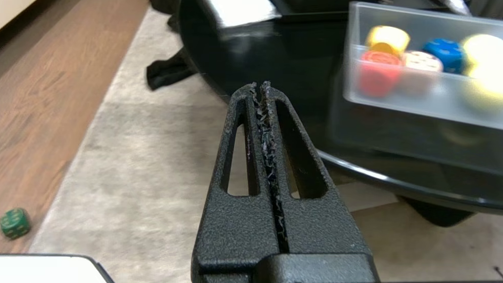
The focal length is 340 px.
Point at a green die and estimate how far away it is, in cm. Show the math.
Location: (15, 222)
Edges: (9, 210), (20, 237)
Size in pixels = √((20 - 9)² + (237 - 210)²) = 29 px
Real size ≈ 6.5 cm
Distance = focal length × real size / size in pixels = 340 × 6.5 / 29 = 76.2 cm
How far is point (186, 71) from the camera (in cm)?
117.2
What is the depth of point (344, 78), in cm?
51.5
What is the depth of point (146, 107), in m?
1.070
